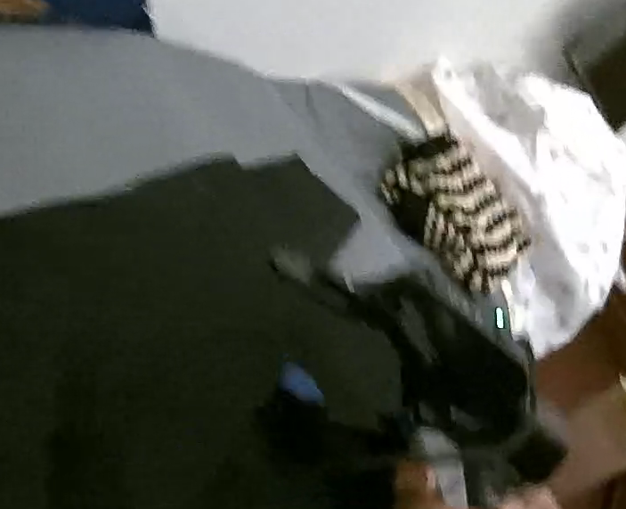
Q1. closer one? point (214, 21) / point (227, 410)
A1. Point (227, 410)

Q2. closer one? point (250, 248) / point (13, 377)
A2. Point (13, 377)

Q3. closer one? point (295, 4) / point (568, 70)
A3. Point (295, 4)

